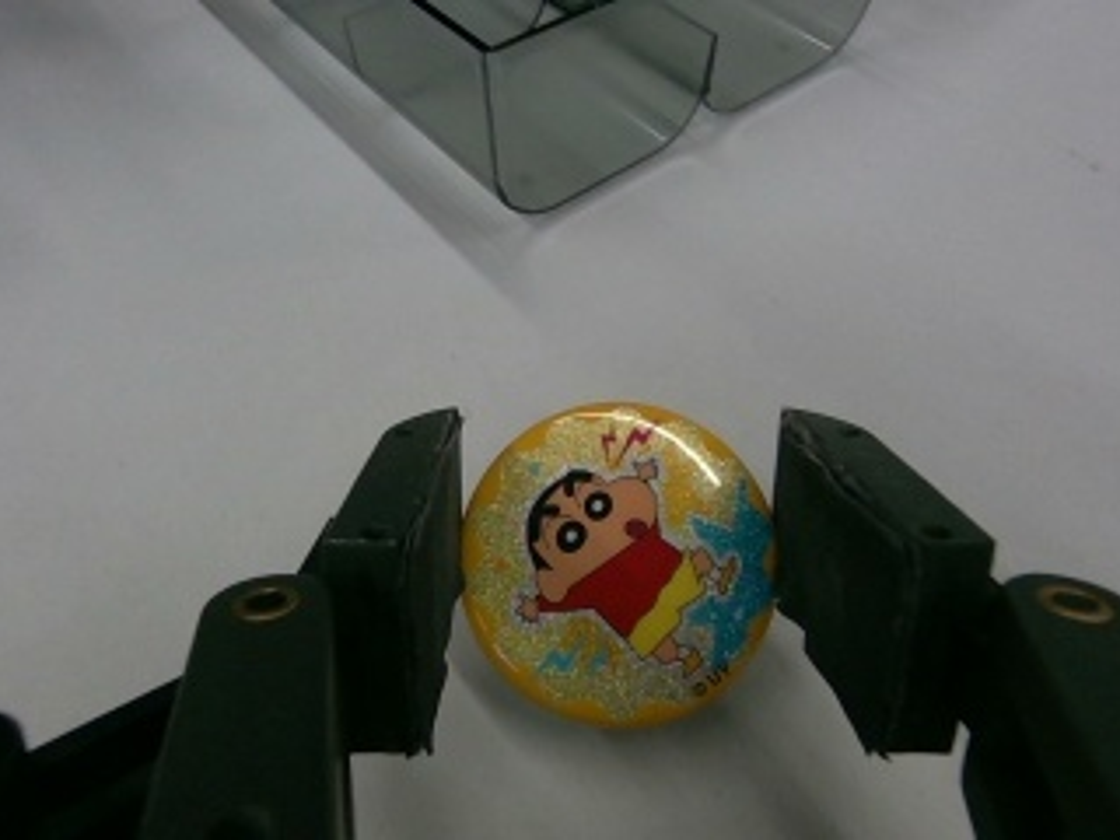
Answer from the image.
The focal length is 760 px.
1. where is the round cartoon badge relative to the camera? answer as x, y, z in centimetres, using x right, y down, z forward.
(0.8, 1.1, 8.8)
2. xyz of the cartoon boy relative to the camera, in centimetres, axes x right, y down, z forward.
(0.7, 1.7, 8.6)
